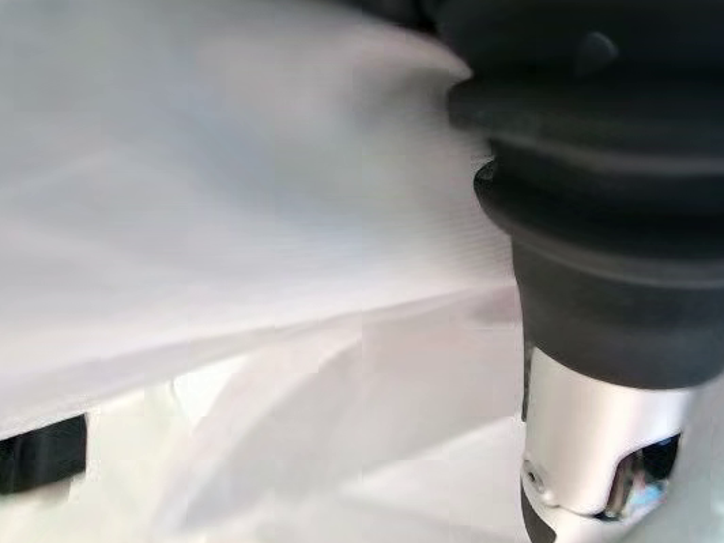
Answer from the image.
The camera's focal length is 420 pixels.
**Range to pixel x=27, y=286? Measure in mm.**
Around 77 millimeters.

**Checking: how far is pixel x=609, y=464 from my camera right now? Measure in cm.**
The depth is 7.8 centimeters.

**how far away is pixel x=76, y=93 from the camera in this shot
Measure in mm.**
I'd say 71 millimeters.

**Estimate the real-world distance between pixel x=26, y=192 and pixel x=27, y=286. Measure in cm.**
Roughly 1.7 centimeters.

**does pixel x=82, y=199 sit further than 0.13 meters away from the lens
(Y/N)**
N

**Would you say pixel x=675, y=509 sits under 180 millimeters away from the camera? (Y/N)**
Y

